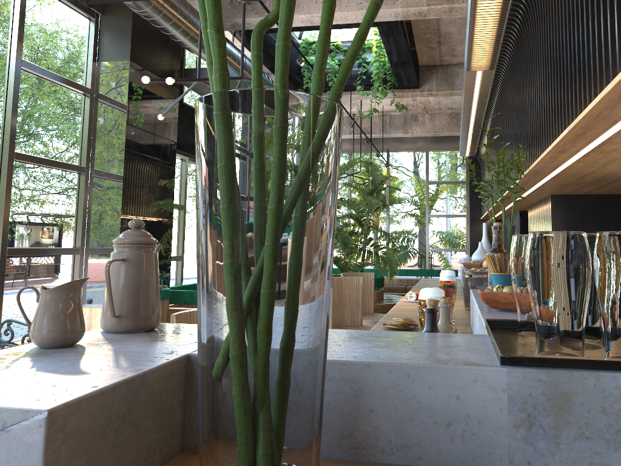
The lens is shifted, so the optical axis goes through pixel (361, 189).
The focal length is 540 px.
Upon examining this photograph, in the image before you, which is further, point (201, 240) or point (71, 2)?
point (71, 2)

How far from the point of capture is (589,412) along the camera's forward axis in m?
0.79

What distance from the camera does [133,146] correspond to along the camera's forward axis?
5633 mm

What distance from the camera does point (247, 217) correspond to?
2.10 ft

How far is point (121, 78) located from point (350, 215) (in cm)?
468

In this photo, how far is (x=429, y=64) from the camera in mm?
9078

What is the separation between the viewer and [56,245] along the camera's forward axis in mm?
5142

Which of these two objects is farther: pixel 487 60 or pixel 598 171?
pixel 598 171

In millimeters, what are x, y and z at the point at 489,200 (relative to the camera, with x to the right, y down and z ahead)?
(2386, 199, 10095)

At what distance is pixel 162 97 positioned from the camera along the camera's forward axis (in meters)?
6.20

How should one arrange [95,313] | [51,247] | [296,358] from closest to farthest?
[296,358] < [51,247] < [95,313]

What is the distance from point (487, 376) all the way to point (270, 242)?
0.41m

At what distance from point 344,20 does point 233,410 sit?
6012 mm

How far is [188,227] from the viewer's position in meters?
7.70

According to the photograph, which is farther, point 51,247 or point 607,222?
point 607,222

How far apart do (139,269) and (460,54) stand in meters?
8.11

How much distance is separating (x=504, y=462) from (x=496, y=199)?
7.74 metres

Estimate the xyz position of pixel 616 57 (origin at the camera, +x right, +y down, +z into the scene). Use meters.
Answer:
(1.08, -0.56, 2.28)

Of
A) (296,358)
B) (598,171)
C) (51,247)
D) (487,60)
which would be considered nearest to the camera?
(296,358)

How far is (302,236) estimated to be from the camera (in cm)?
66

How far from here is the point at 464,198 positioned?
42.7 feet

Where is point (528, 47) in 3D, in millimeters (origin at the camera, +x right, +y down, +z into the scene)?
(1469, -1261, 4754)

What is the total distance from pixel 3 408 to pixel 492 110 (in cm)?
806
